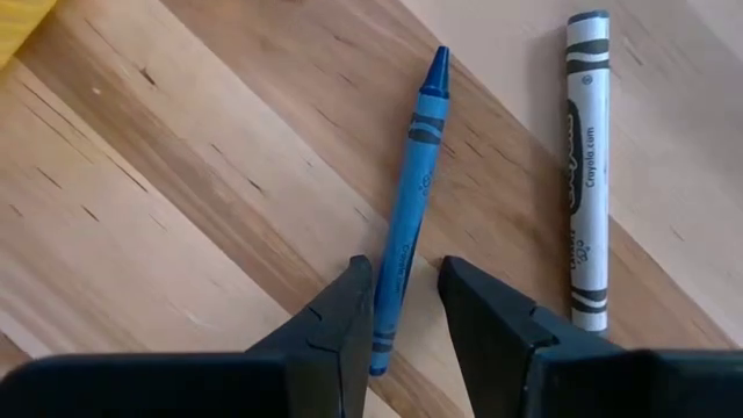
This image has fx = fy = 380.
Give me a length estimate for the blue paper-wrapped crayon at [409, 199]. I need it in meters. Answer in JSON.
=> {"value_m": 0.086}
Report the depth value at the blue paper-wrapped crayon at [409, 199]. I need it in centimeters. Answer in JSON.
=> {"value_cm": 9.1}
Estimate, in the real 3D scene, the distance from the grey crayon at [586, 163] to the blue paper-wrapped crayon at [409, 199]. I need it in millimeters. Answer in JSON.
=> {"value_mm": 41}
